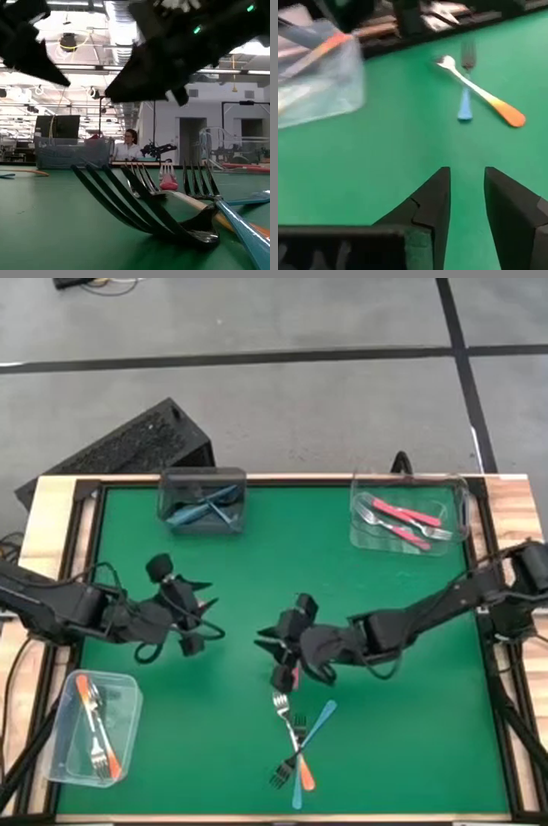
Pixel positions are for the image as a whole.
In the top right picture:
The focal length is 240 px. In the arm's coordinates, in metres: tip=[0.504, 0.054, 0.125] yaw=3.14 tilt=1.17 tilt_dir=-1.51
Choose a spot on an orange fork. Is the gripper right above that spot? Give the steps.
Orange fork: at (490, 98)
Where the gripper would land: (483, 267)
Gap right in the image ≈ 0.032 m
Gap up in the image ≈ 0.200 m
Image right, in the arm's axes = (cos(yaw), sin(yaw)) = (cos(3.14), sin(3.14)) = (-1.000, 0.002)
Image up, in the arm's axes = (-sin(yaw), cos(yaw)) = (-0.002, -1.000)
Move = gap right * image right + gap up * image up = 0.032 * (-1.000, 0.002) + 0.200 * (-0.002, -1.000) = (-0.032, -0.200) m
New position = tip + move = (0.504, 0.054) + (-0.032, -0.200) = (0.472, -0.146) m
Distance to move = sqrt((-0.032)^2 + (-0.200)^2) = 0.203 m
Lined up (within 0.02 m)? 0.203 >= 0.02, so no
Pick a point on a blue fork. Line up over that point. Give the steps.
Blue fork: at (463, 105)
Where the gripper would land: (483, 267)
Gap right in the image ≈ -0.004 m
Gap up in the image ≈ 0.196 m
Image right, in the arm's axes = (cos(yaw), sin(yaw)) = (cos(3.14), sin(3.14)) = (-1.000, 0.002)
Image up, in the arm's axes = (-sin(yaw), cos(yaw)) = (-0.002, -1.000)
Move = gap right * image right + gap up * image up = -0.004 * (-1.000, 0.002) + 0.196 * (-0.002, -1.000) = (0.004, -0.196) m
New position = tip + move = (0.504, 0.054) + (0.004, -0.196) = (0.508, -0.142) m
Distance to move = sqrt(0.004^2 + (-0.196)^2) = 0.196 m
Lined up already (within 0.02 m)? 0.196 >= 0.02, so no
